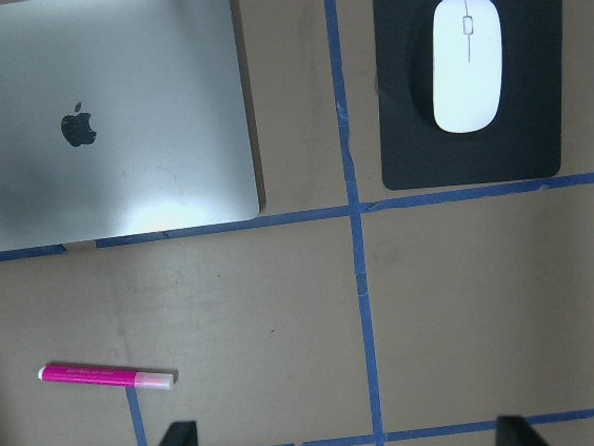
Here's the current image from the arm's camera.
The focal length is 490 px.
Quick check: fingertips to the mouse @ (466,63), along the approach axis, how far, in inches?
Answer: about 10.8 inches
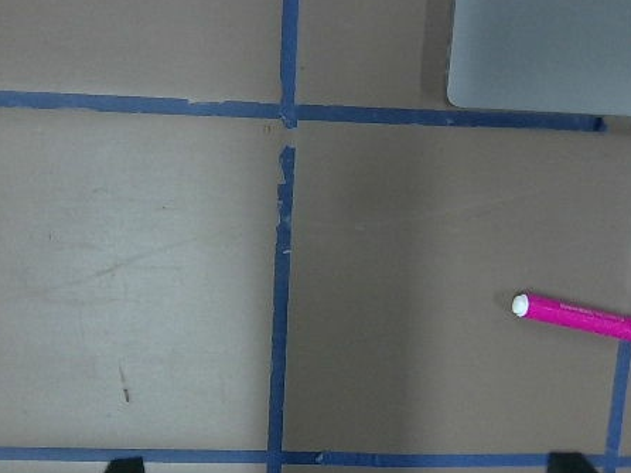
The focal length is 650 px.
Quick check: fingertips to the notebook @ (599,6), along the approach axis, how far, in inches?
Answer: about 10.2 inches
